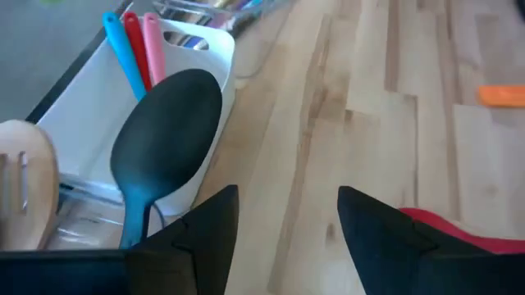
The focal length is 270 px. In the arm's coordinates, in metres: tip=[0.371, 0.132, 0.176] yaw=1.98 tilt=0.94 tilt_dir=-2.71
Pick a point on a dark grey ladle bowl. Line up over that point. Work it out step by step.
Dark grey ladle bowl: pixel (165, 138)
Going straight down, the gripper lands at: (282, 268)
Error right in the image ≈ -0.075 m
Error up in the image ≈ 0.056 m
Image right, in the arm's axes = (cos(yaw), sin(yaw)) = (cos(1.98), sin(1.98)) = (-0.398, 0.917)
Image up, in the arm's axes = (-sin(yaw), cos(yaw)) = (-0.917, -0.398)
Move = error right × image right + error up × image up = -0.075 × (-0.398, 0.917) + 0.056 × (-0.917, -0.398) = (-0.022, -0.091) m
New position = tip + move = (0.371, 0.132) + (-0.022, -0.091) = (0.349, 0.041) m
Length of the move = √((-0.022)² + (-0.091)²) = 0.094 m
Already lined up (within 0.02 m)? 0.094 ≥ 0.02, so no
